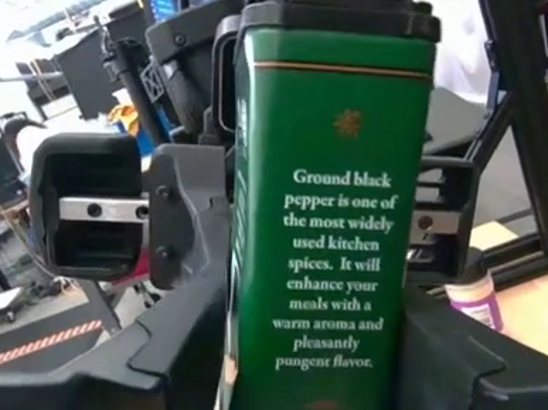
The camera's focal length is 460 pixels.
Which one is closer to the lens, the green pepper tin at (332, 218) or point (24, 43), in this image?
the green pepper tin at (332, 218)
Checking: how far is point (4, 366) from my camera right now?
approx. 2951 mm
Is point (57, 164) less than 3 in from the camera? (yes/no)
no
